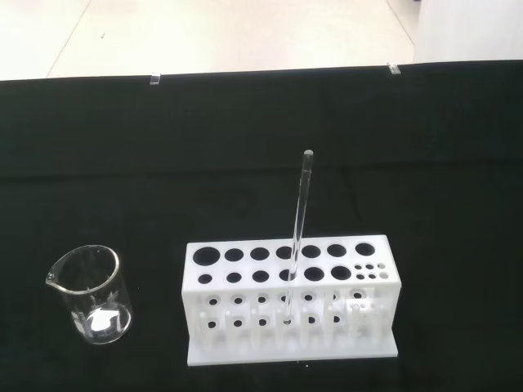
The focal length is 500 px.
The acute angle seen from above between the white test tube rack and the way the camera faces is 89 degrees.
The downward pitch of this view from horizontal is 40 degrees.
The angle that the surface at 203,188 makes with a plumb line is 90 degrees.
